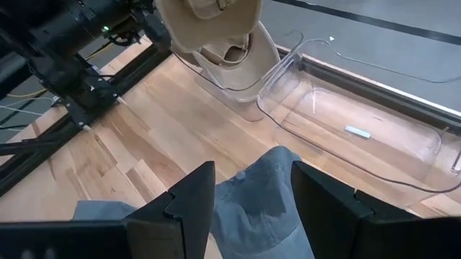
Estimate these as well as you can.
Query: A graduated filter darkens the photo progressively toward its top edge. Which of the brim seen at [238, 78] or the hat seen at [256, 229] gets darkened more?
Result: The brim
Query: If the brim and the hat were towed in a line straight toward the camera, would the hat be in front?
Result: Yes
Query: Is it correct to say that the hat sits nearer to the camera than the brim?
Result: Yes
